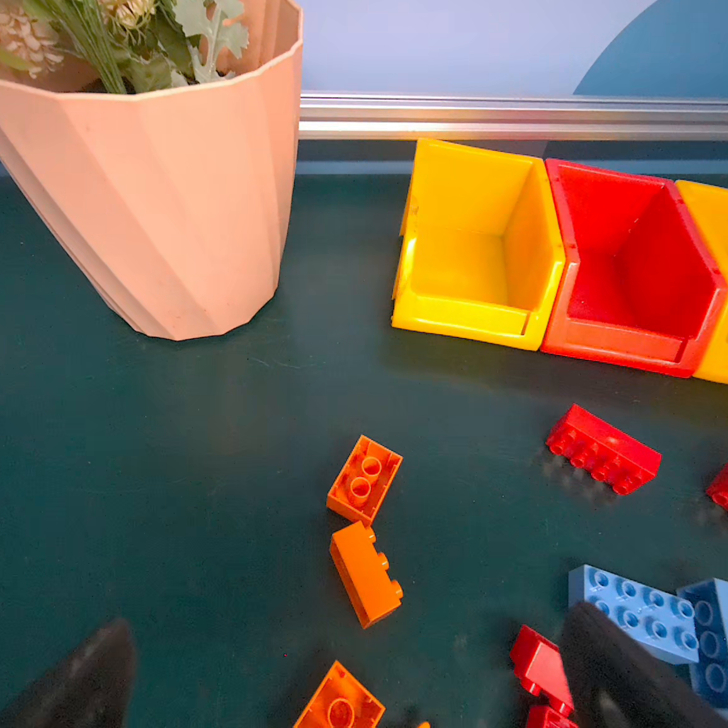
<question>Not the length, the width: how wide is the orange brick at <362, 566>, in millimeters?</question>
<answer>27 millimeters</answer>
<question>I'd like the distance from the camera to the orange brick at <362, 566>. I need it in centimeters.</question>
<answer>23.8 centimeters</answer>
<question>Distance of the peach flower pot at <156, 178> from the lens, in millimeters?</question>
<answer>220 millimeters</answer>
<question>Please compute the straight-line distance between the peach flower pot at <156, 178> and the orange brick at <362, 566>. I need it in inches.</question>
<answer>8.8 inches</answer>
